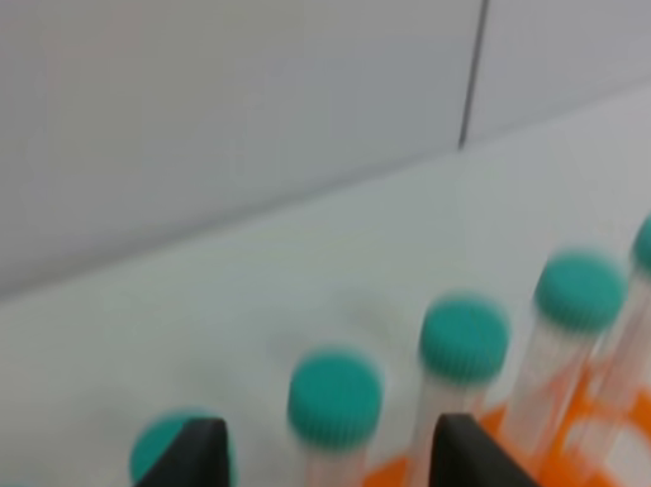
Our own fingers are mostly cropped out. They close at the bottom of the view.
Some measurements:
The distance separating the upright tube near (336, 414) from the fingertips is 3.7 cm.
